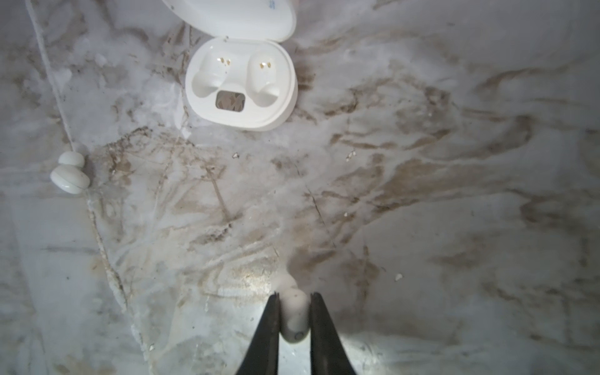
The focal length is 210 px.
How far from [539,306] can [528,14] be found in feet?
0.378

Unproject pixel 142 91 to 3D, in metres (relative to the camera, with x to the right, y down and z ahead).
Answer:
(-0.101, -0.058, 0.137)

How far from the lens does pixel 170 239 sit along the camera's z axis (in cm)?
13.1

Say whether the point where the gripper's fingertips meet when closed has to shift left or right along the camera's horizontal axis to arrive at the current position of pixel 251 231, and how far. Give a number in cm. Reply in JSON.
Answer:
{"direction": "left", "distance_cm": 2.5}

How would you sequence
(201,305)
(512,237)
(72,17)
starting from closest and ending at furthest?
1. (512,237)
2. (201,305)
3. (72,17)

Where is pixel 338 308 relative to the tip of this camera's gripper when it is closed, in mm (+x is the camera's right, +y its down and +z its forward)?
(21, 7, 11)

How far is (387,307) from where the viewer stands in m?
0.101

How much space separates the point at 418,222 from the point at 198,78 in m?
0.128

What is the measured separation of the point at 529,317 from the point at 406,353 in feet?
0.172

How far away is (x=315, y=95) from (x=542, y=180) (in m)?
0.105

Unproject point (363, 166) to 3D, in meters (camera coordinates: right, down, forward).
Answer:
(0.034, -0.009, 0.105)

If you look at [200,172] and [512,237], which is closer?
[512,237]

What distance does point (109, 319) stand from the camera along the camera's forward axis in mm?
141

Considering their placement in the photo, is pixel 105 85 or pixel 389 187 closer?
pixel 389 187

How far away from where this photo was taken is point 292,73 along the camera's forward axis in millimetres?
98

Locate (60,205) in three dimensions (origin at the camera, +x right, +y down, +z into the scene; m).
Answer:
(-0.173, 0.013, 0.154)

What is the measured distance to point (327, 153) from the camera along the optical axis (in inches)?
4.28

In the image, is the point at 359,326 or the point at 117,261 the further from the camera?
the point at 117,261

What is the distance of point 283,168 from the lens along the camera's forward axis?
11.4 centimetres

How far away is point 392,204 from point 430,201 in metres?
0.016

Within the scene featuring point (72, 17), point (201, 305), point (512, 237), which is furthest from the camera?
point (72, 17)

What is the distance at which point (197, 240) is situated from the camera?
12.6cm

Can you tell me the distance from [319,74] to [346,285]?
10.2 centimetres

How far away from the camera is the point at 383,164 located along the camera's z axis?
0.336 ft

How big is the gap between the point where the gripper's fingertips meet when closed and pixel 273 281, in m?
0.023

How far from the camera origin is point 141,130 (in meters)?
0.137

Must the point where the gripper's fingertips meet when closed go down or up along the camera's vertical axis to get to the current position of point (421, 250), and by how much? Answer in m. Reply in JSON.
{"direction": "up", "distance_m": 0.023}
